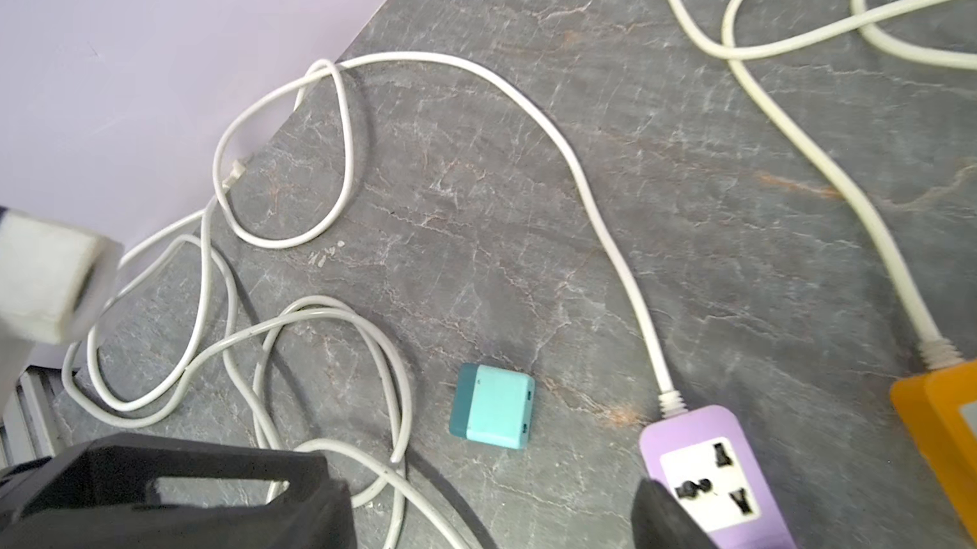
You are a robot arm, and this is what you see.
To move the view from the purple socket strip over to the teal plug, should the camera pan right or left?
left
If this photo were printed on thin paper and held up to a light, would the teal plug look to the left or right of the purple socket strip when seen from the front?
left
